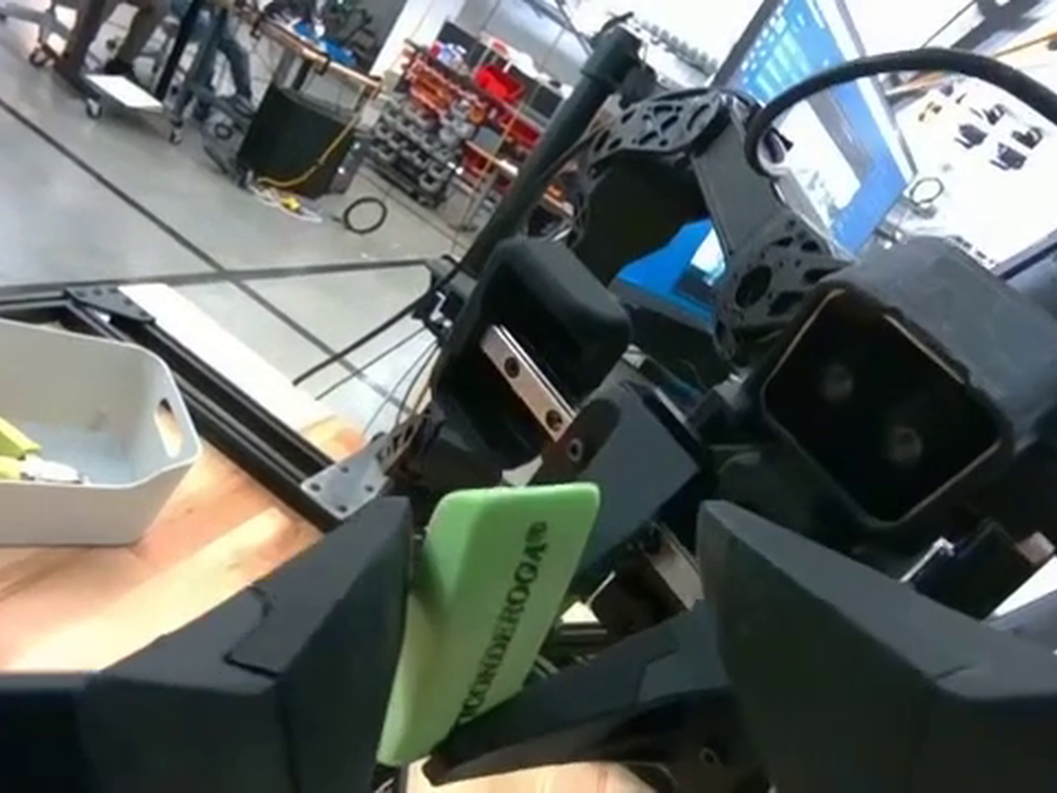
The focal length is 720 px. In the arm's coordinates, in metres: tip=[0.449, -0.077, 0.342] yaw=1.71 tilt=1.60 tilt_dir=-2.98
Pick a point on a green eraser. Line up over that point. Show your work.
Green eraser: pixel (507, 536)
Where the gripper would land: (556, 527)
Offset right in the picture ≈ -0.008 m
Offset up in the picture ≈ -0.008 m
Picture right, in the arm's axes = (cos(yaw), sin(yaw)) = (cos(1.71), sin(1.71)) = (-0.139, 0.990)
Picture up, in the arm's axes = (-sin(yaw), cos(yaw)) = (-0.990, -0.139)
Move = offset right × picture right + offset up × picture up = -0.008 × (-0.139, 0.990) + (-0.008) × (-0.990, -0.139) = (0.009, -0.007) m
Goal = tip + move = (0.449, -0.077) + (0.009, -0.007) = (0.458, -0.084) m
Distance to move = √(0.009² + (-0.007)²) = 0.011 m
Lined up to begin with (within 0.02 m)? 0.011 < 0.02, so yes
